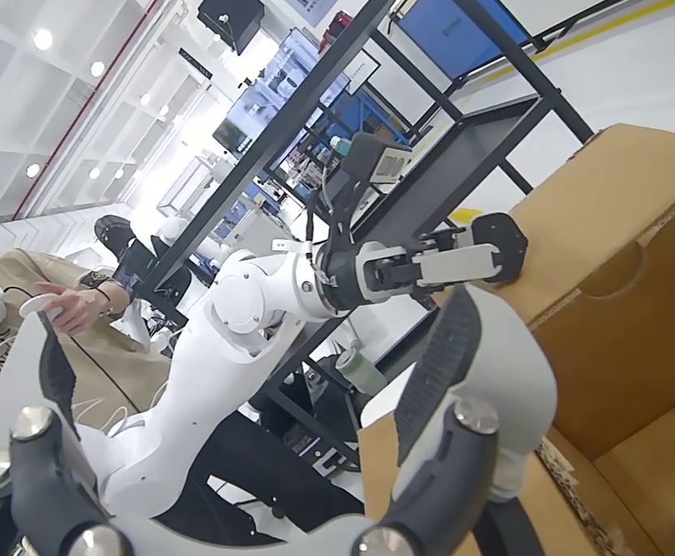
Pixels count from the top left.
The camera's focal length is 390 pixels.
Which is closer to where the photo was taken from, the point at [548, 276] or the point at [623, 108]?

the point at [548, 276]

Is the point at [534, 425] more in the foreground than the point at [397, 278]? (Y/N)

Y

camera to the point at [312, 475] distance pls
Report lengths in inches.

~38.7in

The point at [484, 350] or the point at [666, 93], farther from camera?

the point at [666, 93]

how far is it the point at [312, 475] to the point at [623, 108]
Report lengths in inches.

~81.3in

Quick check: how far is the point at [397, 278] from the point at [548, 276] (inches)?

~4.8in

